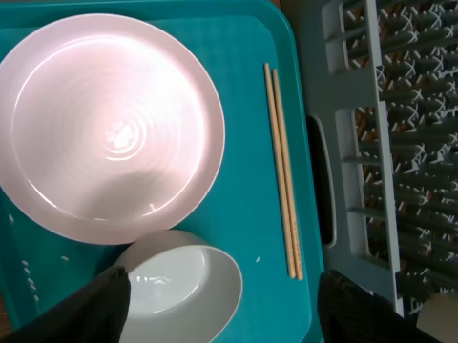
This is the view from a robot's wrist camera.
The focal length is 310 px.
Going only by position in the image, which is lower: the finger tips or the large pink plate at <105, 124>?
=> the finger tips
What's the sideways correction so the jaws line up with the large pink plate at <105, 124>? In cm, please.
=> 10.3 cm left
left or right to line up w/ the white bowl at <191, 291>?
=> left
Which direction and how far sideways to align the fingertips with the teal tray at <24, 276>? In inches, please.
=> 6.5 in left
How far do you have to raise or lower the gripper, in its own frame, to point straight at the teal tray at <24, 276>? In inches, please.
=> 4.6 in down
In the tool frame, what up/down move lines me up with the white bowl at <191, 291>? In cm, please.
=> 17.0 cm down
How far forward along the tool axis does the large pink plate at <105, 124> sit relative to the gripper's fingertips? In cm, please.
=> approximately 18.7 cm
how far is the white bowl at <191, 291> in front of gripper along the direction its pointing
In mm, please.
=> approximately 154 mm
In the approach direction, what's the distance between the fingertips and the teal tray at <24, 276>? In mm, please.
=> approximately 119 mm
